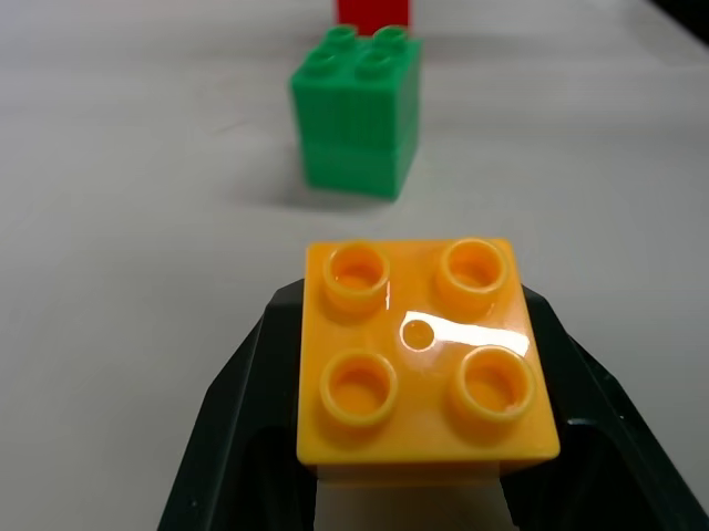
Question: Which one is closer up, the spot at pixel [384, 210] or the orange-yellow cube at [423, 358]?
Answer: Going with the orange-yellow cube at [423, 358].

Question: Work out how far the green cube is from the camera's viewpoint.
Answer: Looks like 13.2 centimeters.

